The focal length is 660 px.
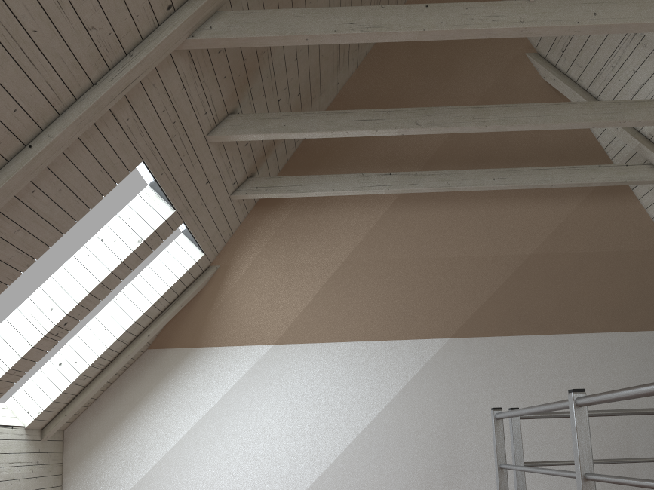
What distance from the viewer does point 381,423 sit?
3.62m

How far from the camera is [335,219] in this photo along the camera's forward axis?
11.5 ft

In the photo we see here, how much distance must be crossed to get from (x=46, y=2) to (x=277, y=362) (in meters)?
2.50

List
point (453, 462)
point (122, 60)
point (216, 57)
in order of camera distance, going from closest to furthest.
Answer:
point (122, 60) → point (216, 57) → point (453, 462)

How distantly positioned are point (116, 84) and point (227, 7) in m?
0.46

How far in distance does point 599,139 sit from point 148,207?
2204mm

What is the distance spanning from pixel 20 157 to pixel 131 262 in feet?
3.44

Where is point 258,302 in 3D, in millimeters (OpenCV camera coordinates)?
(-380, 320, 3663)

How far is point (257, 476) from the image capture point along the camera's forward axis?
3535 mm

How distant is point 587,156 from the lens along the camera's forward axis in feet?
11.2

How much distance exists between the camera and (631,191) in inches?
137

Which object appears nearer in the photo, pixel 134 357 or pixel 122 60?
pixel 122 60

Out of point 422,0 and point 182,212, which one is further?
point 422,0

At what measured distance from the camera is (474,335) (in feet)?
12.3

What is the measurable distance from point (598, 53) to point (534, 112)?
639 millimetres

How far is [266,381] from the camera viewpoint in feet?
12.1

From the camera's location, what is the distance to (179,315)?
3.68 m

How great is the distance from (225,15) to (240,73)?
438mm

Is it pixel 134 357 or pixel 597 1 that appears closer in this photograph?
pixel 597 1

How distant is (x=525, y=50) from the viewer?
3256 mm

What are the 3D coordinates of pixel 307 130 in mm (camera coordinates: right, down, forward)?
(-74, -424, 2566)

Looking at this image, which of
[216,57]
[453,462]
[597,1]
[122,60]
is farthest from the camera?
[453,462]

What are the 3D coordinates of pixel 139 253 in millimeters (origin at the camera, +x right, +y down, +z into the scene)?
(-788, 38, 2813)
